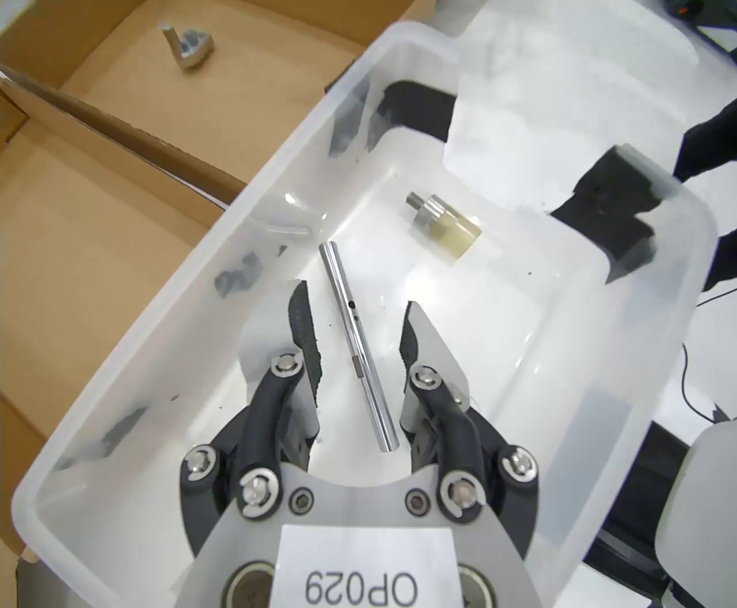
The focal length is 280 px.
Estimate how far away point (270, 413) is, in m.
0.07
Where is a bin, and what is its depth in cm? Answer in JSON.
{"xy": [416, 34], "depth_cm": 14.0}
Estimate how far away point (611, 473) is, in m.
0.19
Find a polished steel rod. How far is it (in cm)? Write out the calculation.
Position in the image: (357, 346)
Endpoints: (325, 242), (391, 450)
Size in the image = √((391 - 325)² + (450 - 242)²) = 218 px
Actual size ≈ 15.4 cm
Depth = focal length · actual size / size in the image = 280 · 15.4 / 218 = 19.8 cm
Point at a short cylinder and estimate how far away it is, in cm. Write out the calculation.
Position in the image: (446, 225)
Endpoints: (408, 195), (470, 245)
Size in the image = √((470 - 408)² + (245 - 195)²) = 80 px
Actual size ≈ 6.0 cm
Depth = focal length · actual size / size in the image = 280 · 6.0 / 80 = 21.0 cm
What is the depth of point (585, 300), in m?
0.21
